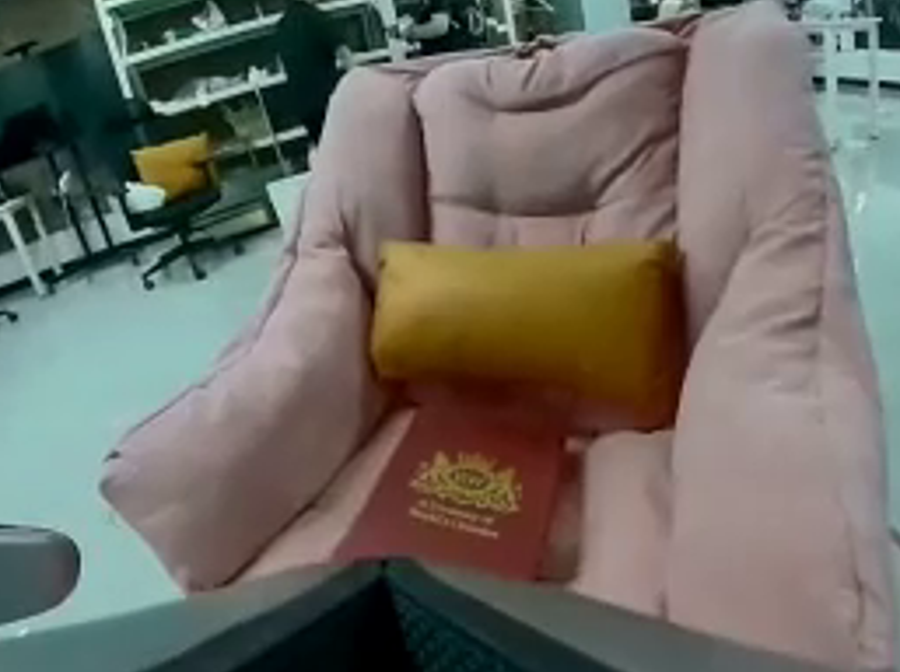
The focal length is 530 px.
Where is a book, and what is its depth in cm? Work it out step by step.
Pixel: (467, 484)
Opposite edges: (380, 482), (554, 499)
Size in the image = √((554 − 380)² + (499 − 482)²) = 175 px
True size ≈ 16.8 cm
Depth = focal length × true size / size in the image = 530 × 16.8 / 175 = 50.9 cm
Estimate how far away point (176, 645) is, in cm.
7.0
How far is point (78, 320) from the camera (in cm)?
288.5
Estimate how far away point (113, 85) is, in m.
3.38
